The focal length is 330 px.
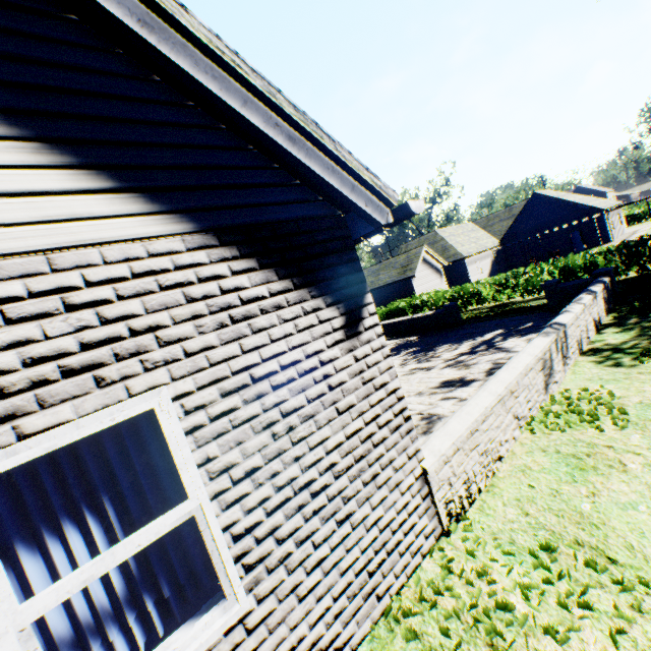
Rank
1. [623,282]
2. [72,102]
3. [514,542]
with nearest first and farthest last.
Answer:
1. [72,102]
2. [514,542]
3. [623,282]

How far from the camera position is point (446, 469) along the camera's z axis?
3.59 metres

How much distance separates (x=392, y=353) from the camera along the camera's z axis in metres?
12.7

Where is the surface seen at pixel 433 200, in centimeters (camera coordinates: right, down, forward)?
(2042, -2348, 6134)

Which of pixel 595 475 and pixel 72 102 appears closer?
pixel 72 102

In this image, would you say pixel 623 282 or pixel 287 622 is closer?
pixel 287 622

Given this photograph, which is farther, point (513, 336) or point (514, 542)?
point (513, 336)

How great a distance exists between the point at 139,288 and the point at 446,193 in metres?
66.5

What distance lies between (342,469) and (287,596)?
0.95m

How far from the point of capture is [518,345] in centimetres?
863

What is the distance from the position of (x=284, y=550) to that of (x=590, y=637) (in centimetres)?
219

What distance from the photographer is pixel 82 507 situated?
1988 millimetres

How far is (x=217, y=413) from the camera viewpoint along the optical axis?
88.6 inches

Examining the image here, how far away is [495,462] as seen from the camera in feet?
13.9

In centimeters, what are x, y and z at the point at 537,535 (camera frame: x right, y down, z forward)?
(202, 200, 310)

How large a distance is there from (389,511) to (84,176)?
3.54 m

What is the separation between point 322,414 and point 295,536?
3.01 ft

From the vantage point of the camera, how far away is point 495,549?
310 centimetres

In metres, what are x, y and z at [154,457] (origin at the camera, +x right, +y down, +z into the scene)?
(-1.19, 0.91, 2.25)

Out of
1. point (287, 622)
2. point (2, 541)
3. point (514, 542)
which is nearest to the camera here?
point (2, 541)

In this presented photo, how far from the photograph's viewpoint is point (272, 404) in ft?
8.23

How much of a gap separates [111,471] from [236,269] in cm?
162

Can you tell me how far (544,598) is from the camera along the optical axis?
2.54 m
